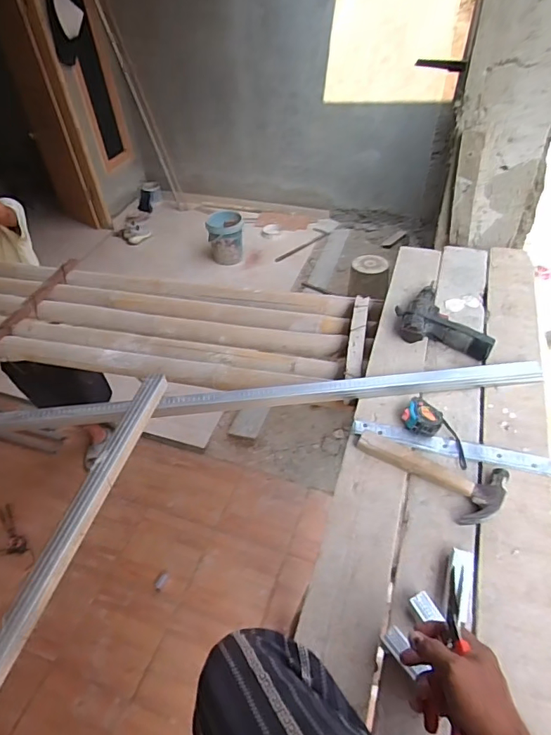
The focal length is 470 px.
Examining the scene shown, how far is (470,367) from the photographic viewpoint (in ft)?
3.281

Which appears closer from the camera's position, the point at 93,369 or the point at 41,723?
the point at 93,369

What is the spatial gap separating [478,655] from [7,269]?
1.666 meters

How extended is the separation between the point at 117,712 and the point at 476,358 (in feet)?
6.310

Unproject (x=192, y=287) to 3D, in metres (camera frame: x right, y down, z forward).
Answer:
(-0.241, -0.235, 1.376)

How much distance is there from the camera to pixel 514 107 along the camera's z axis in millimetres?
1152

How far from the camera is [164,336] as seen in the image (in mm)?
1259

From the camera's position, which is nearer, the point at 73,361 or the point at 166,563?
the point at 73,361

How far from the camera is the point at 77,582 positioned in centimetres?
228.8

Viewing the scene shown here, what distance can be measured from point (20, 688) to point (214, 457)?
1.339 m

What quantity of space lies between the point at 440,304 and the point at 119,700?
6.393 feet

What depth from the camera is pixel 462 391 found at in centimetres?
96.5

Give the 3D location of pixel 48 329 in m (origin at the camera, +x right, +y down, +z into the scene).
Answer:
(-0.618, -0.105, 1.284)

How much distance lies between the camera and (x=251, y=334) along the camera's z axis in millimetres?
1248

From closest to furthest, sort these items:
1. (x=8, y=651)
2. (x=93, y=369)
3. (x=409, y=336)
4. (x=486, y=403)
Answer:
(x=8, y=651) → (x=486, y=403) → (x=409, y=336) → (x=93, y=369)

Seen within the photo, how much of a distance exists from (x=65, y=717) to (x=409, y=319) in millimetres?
2042

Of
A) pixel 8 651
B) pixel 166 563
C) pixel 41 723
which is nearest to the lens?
pixel 8 651

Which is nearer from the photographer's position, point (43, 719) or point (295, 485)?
point (43, 719)

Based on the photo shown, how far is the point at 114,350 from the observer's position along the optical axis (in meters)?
1.235

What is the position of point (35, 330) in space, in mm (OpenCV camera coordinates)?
(-661, -102, 1295)

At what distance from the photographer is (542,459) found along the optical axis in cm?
81.8

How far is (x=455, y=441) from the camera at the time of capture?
0.856 meters

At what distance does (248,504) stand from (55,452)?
1.119m
